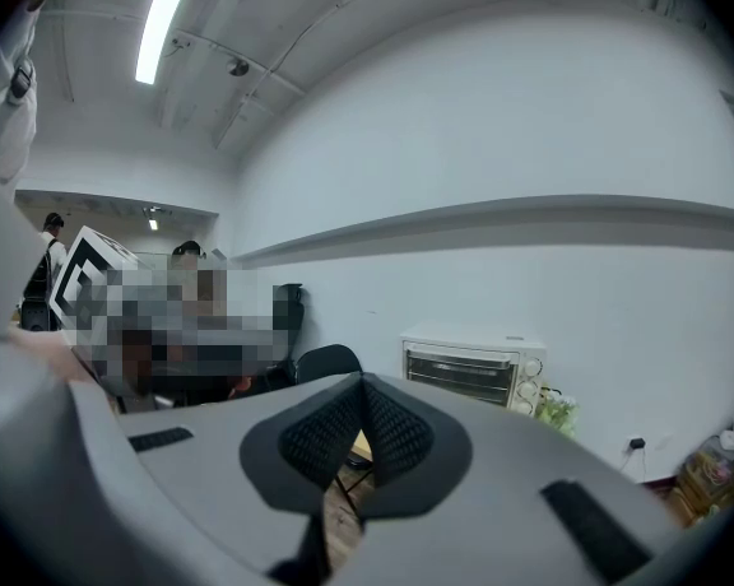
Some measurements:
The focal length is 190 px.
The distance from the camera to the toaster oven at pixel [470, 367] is 48.4 cm.
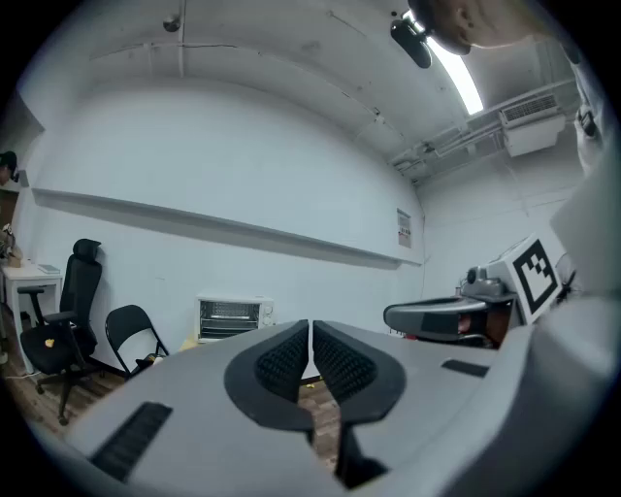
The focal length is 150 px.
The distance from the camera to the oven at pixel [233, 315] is 90.9 cm.
